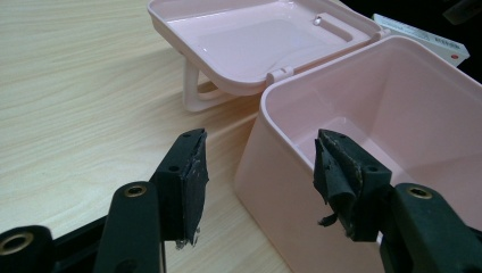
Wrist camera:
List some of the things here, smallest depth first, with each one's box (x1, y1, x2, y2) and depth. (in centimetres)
- pink plastic box: [148, 0, 385, 111]; 24.4 cm
- pink plastic box: [235, 36, 482, 273]; 27.5 cm
- white cardboard box: [373, 14, 469, 66]; 34.2 cm

